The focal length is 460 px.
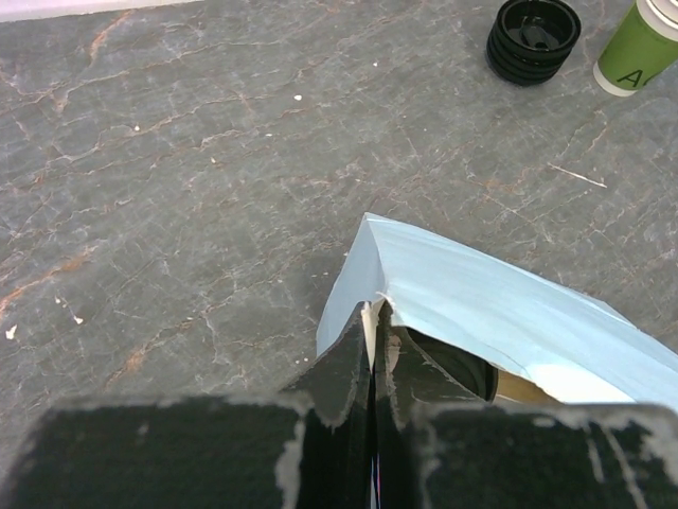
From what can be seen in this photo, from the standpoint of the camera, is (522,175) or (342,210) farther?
(522,175)

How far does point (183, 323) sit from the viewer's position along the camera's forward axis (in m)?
0.391

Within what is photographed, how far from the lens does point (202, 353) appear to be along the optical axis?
1.257 feet

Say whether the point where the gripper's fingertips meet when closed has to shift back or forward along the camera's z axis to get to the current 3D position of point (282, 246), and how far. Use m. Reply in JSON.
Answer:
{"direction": "forward", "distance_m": 0.272}

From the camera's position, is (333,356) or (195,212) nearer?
(333,356)

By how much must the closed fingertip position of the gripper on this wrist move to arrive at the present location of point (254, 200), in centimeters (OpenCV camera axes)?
(-8.9, -6.9, 28.7)

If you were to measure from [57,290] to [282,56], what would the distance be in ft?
1.025

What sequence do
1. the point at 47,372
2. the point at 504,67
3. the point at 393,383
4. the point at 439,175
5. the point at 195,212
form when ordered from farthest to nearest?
1. the point at 504,67
2. the point at 439,175
3. the point at 195,212
4. the point at 47,372
5. the point at 393,383

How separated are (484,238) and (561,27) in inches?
10.21

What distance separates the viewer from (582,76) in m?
0.526

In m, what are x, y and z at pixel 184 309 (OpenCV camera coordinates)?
(-0.128, 0.046, 0.395)

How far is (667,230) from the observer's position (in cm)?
45.8

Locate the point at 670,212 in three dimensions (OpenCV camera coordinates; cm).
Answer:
(36.2, -4.6, 46.6)

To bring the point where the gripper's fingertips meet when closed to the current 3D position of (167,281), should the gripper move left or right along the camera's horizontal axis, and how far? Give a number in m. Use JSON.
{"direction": "left", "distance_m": 0.156}

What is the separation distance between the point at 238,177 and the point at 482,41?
0.332 m

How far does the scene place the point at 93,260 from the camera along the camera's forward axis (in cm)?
40.5

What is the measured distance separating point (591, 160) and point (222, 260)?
40.2 centimetres

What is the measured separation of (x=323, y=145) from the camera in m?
0.463

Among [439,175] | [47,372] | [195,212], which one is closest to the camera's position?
[47,372]

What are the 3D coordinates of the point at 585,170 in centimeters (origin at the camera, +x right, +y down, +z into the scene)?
(27.0, -9.2, 47.7)

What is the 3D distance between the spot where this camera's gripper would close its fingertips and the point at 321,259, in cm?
27.2

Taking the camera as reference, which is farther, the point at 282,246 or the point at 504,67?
the point at 504,67

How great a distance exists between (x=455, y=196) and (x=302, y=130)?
0.167 m

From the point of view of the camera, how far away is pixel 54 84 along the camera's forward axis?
18.29 inches

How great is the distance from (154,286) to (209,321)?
2.21 inches

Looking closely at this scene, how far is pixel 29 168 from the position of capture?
16.99 inches

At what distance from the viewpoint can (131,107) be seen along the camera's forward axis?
46.2 cm
